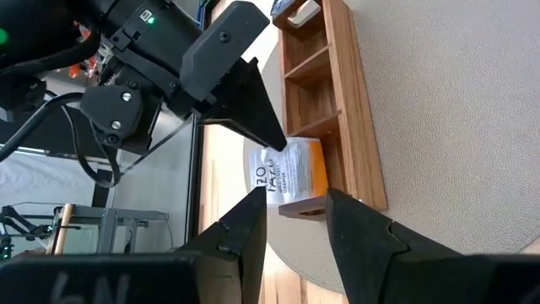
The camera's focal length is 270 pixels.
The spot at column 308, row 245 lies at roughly 12 inches from the camera.
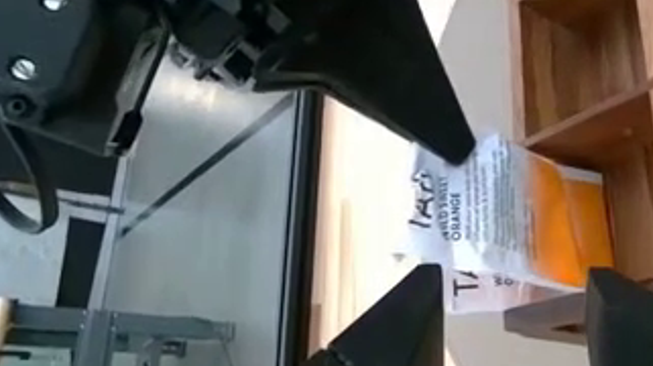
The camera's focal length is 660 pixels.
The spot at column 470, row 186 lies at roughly 9 inches from the camera.
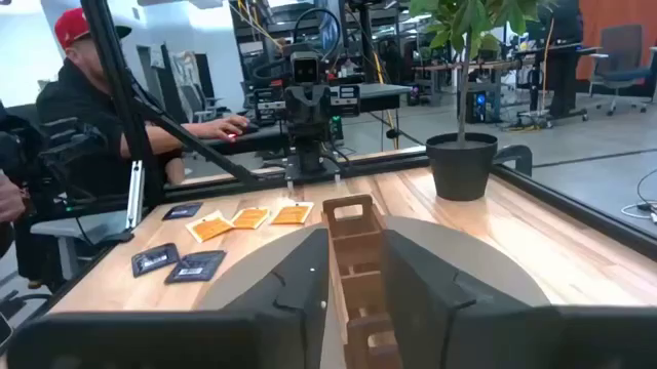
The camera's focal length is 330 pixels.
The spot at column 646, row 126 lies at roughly 145 inches from the camera.
